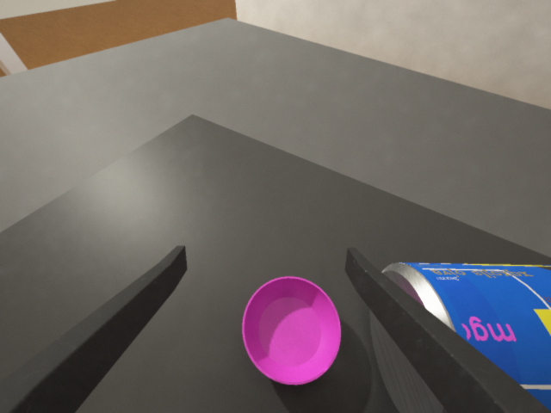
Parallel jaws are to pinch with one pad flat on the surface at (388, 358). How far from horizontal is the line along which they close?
roughly 0°
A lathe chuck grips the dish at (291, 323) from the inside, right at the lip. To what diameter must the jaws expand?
roughly 6 cm
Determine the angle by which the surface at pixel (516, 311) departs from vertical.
roughly 83°
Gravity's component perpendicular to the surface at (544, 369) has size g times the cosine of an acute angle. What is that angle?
roughly 21°
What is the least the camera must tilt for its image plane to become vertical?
roughly 51°
